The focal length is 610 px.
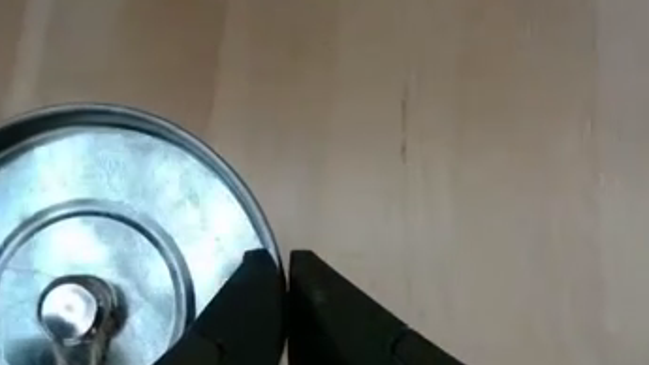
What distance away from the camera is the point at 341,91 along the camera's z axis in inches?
9.77

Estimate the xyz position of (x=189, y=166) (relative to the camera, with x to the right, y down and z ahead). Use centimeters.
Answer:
(-2.8, -0.3, 12.1)

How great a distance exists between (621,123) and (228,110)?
5.77 inches

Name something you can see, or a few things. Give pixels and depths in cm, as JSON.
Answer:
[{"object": "silver tin", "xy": [64, 305], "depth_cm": 11.0}]

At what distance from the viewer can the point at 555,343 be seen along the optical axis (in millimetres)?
225

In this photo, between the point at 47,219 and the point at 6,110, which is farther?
the point at 6,110

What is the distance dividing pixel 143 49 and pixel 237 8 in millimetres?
44

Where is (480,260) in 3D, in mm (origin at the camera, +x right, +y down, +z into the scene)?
(54, 28, 232)

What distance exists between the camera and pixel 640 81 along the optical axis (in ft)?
0.806

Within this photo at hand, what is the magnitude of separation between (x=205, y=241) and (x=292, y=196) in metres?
0.121

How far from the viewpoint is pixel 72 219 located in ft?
0.383

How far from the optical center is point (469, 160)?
0.240m

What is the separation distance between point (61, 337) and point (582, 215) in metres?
0.188

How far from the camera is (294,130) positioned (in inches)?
9.64

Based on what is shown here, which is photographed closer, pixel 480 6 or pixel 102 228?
pixel 102 228

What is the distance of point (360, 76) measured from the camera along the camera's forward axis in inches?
9.81

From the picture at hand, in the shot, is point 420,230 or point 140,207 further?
point 420,230

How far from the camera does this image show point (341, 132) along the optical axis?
0.244 metres
